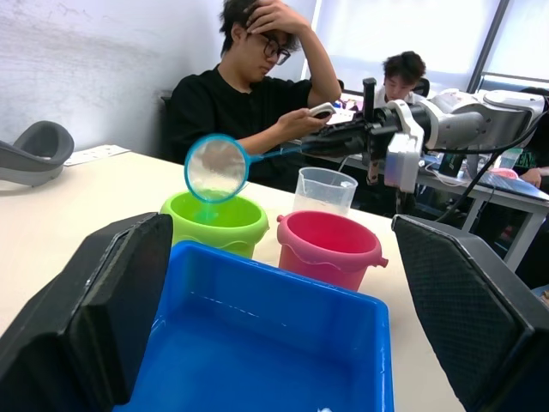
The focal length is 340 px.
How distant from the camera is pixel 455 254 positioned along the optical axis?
6.7 centimetres

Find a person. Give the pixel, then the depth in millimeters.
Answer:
[248,95], 991 millimeters

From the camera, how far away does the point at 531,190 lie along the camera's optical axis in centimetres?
118.0

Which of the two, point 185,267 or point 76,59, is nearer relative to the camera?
point 185,267

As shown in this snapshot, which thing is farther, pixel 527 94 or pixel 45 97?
pixel 45 97

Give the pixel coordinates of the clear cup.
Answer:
(324, 190)

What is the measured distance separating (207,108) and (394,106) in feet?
2.251

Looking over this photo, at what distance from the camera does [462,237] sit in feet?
0.233

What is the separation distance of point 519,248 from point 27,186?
55.28 inches

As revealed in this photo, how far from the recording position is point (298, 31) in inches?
33.67

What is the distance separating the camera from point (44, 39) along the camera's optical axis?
1.946ft

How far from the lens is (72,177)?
588 millimetres

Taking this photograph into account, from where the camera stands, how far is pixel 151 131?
959 millimetres

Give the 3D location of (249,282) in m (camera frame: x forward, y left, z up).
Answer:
(0.289, 0.022, -0.067)

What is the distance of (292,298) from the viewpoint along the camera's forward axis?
0.281 meters

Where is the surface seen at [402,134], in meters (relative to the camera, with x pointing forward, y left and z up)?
(0.313, -0.119, 0.066)

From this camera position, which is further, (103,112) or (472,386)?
(103,112)

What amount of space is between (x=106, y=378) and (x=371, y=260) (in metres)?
0.279

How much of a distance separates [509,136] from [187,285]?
34.8cm
